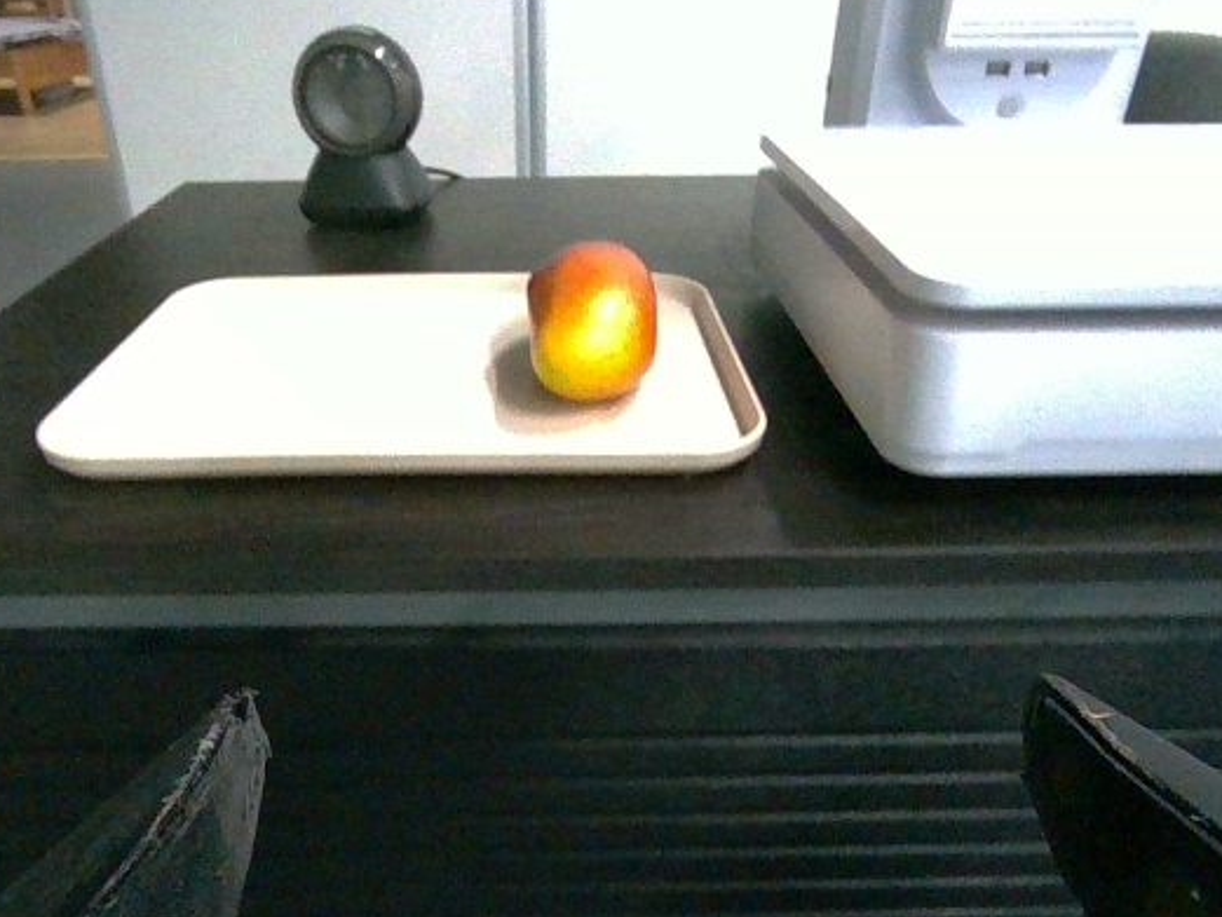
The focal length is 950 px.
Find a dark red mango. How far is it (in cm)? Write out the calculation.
Location: (594, 320)
Endpoints: (528, 323), (657, 323)
Size in pixels = 657 - 528 = 129 px
Physical size ≈ 5.7 cm
Depth = focal length * physical size / size in pixels = 950 * 5.7 / 129 = 42.0 cm
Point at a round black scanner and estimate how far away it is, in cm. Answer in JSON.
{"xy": [362, 127], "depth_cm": 68.1}
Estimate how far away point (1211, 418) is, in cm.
32.6
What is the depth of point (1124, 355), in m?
0.317
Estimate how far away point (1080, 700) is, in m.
0.092
